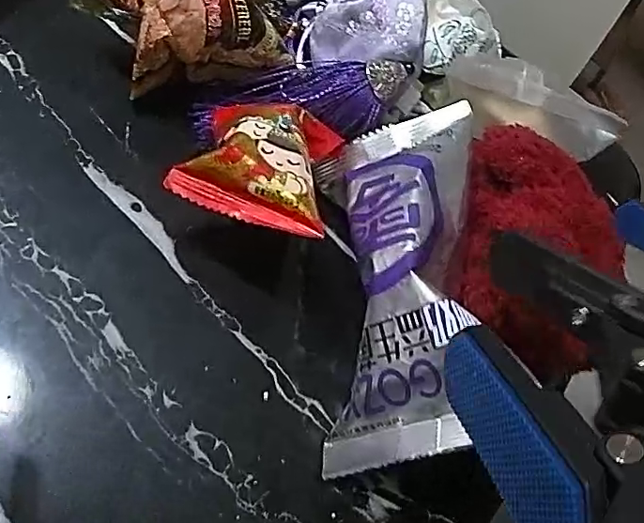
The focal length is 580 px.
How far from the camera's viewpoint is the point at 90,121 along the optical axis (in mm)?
205

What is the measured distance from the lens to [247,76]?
8.75 inches

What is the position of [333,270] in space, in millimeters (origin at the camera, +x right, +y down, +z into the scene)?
(4, 3, 210)

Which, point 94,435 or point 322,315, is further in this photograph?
point 322,315

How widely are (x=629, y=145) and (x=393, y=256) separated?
1954 mm

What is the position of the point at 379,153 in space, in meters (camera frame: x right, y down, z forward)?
(0.021, -0.037, 0.200)

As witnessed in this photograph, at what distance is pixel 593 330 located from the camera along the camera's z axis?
0.132m

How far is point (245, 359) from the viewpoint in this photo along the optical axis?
7.14 inches

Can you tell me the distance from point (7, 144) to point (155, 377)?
10.3 cm

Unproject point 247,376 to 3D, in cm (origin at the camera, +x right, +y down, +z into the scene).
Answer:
(-2.2, 3.7, 17.8)

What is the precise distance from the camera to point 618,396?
0.351ft

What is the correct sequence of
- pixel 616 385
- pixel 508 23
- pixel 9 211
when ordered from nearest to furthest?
pixel 616 385 < pixel 9 211 < pixel 508 23

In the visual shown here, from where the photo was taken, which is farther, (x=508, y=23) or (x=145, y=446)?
(x=508, y=23)

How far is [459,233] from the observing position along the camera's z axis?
7.36 inches

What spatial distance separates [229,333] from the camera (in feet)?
0.602

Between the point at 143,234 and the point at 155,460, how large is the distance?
0.254 ft

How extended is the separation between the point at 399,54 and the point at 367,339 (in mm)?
118

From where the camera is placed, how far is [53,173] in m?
0.188

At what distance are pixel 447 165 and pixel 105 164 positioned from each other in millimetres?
122

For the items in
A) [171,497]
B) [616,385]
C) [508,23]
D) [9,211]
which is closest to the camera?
[616,385]

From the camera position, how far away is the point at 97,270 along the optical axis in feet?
0.580

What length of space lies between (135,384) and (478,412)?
103 mm

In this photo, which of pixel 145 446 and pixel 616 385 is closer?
pixel 616 385
